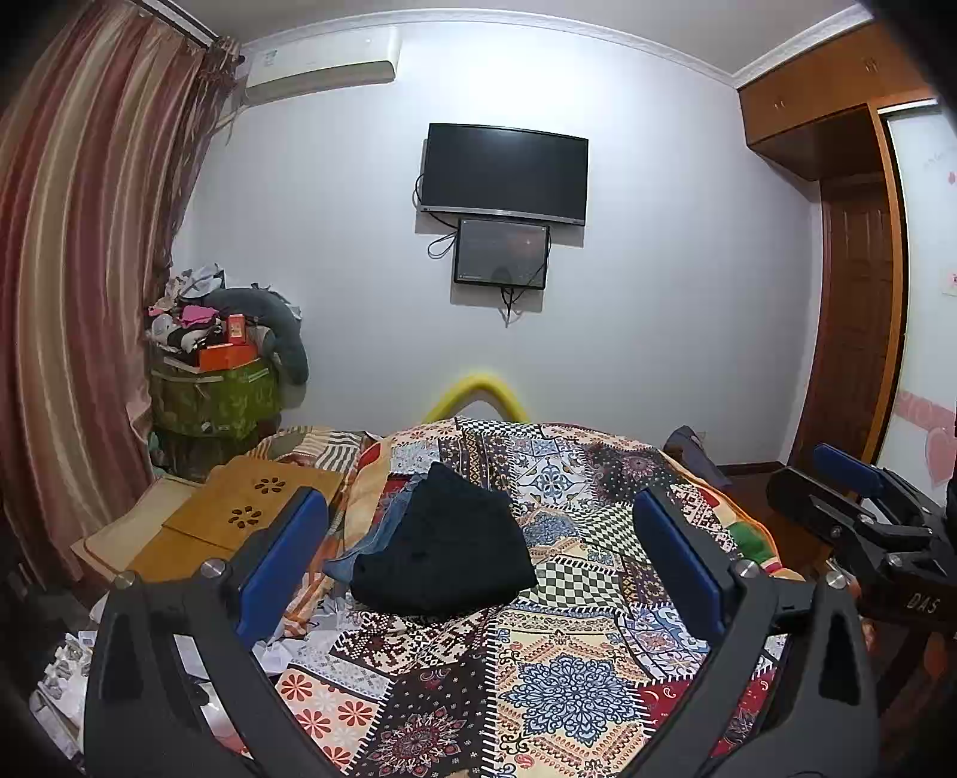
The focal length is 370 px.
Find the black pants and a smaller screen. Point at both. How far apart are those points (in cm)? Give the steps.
Black pants: at (446, 550), depth ≈ 57.3 cm
Smaller screen: at (502, 254), depth ≈ 149.4 cm
Offset across the image ≈ 84.8 cm
Depth offset = 149.4 - 57.3 = 92.1 cm
Straight-line distance = √(offset across the image² + depth offset²) = √(84.8² + 92.1²) = 125.2 cm
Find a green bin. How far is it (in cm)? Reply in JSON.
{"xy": [215, 401], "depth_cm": 121.3}
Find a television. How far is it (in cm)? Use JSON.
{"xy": [506, 170], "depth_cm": 139.7}
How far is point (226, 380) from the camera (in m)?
1.212
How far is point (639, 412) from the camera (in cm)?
178.4
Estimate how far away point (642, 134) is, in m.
1.393
